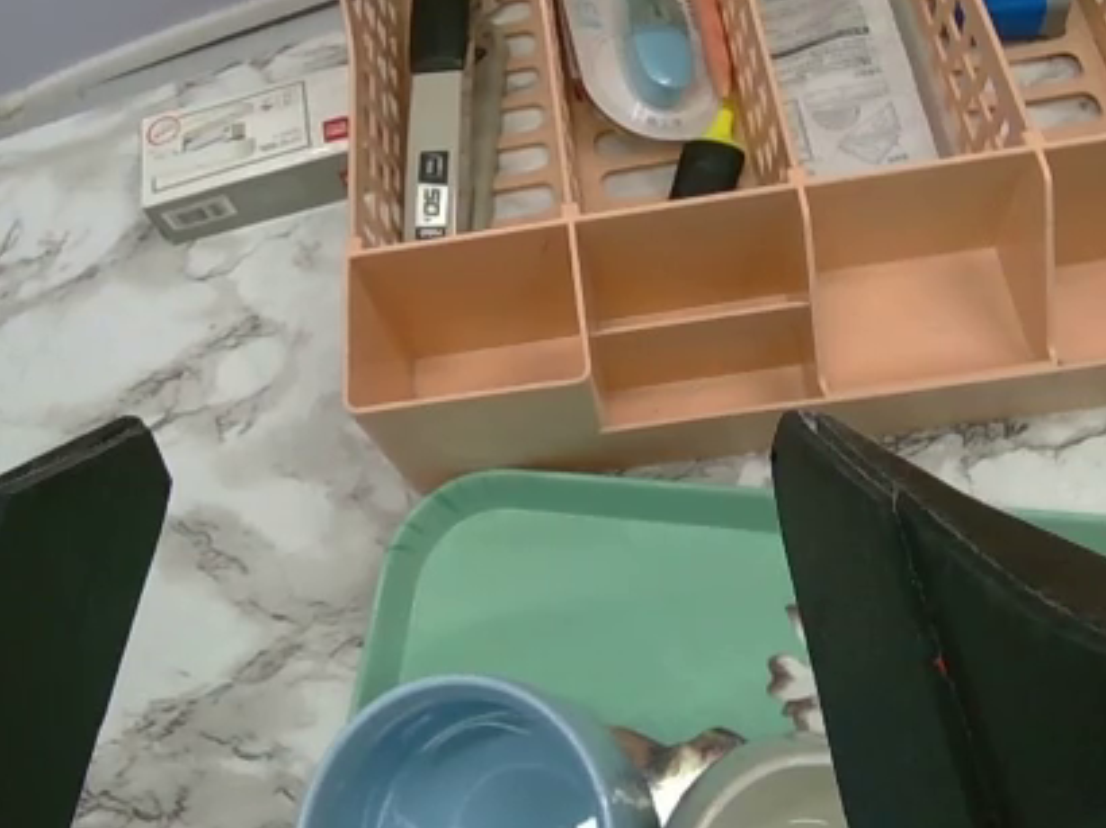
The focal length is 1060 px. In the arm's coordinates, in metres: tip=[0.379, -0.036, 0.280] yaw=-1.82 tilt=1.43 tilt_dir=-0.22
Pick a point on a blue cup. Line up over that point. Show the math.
Blue cup: at (473, 813)
Going straight down, the gripper lands at: (624, 740)
Error right in the image ≈ -0.054 m
Error up in the image ≈ -0.021 m
Image right, in the arm's axes = (cos(yaw), sin(yaw)) = (cos(-1.82), sin(-1.82)) = (-0.247, -0.969)
Image up, in the arm's axes = (-sin(yaw), cos(yaw)) = (0.969, -0.247)
Move = error right × image right + error up × image up = -0.054 × (-0.247, -0.969) + (-0.021) × (0.969, -0.247) = (-0.007, 0.058) m
New position = tip + move = (0.379, -0.036) + (-0.007, 0.058) = (0.372, 0.022) m
Distance to move = √((-0.007)² + 0.058²) = 0.058 m
Lined up before moving (within 0.02 m)? 0.058 ≥ 0.02, so no
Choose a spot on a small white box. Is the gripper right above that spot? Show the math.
Small white box: at (257, 157)
Going straight down, the gripper lands at: (624, 740)
Error right in the image ≈ -0.149 m
Error up in the image ≈ 0.249 m
Image right, in the arm's axes = (cos(yaw), sin(yaw)) = (cos(-1.82), sin(-1.82)) = (-0.247, -0.969)
Image up, in the arm's axes = (-sin(yaw), cos(yaw)) = (0.969, -0.247)
Move = error right × image right + error up × image up = -0.149 × (-0.247, -0.969) + 0.249 × (0.969, -0.247) = (0.278, 0.083) m
New position = tip + move = (0.379, -0.036) + (0.278, 0.083) = (0.657, 0.047) m
Distance to move = √(0.278² + 0.083²) = 0.290 m
Lined up (within 0.02 m)? 0.290 ≥ 0.02, so no
